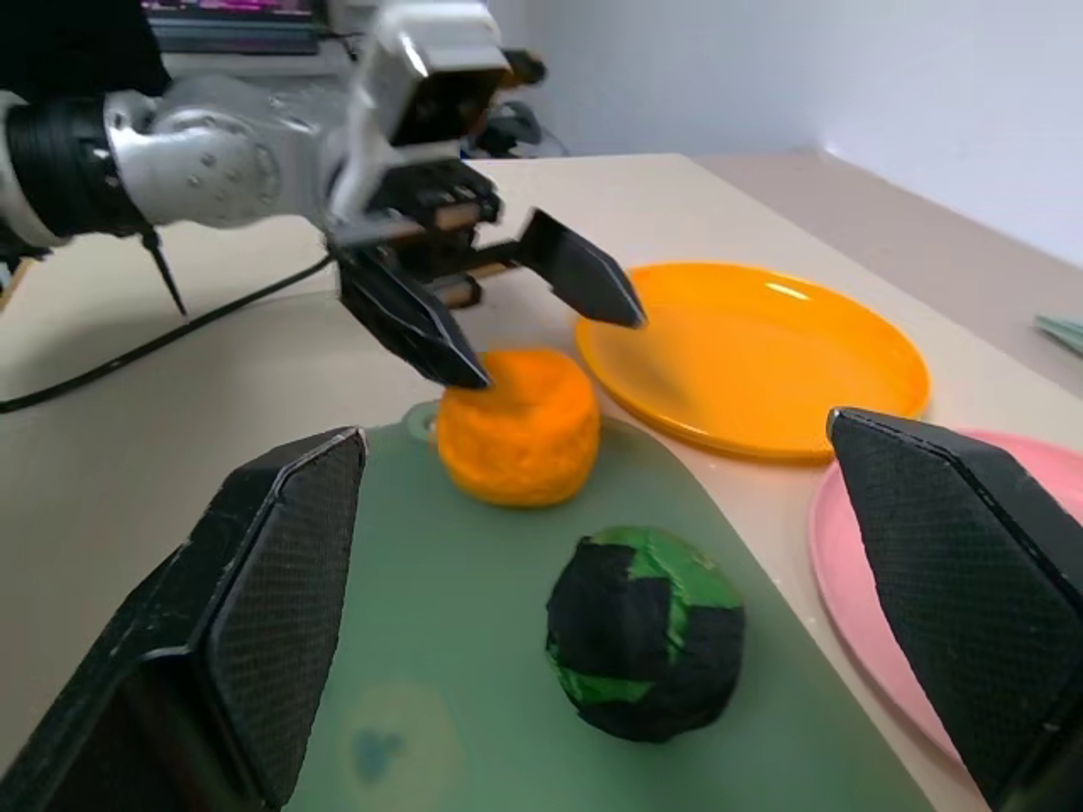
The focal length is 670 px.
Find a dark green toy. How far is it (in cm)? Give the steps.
Pixel: (645, 643)
Edges: (640, 739), (650, 528)
Span in the image = √((650 − 640)² + (739 − 528)²) = 211 px
Actual span ≈ 6.3 cm
Depth = focal length × actual span / span in the image = 670 × 6.3 / 211 = 20.0 cm
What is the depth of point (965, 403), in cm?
38.2
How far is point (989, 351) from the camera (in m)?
0.434
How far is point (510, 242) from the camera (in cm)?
31.3
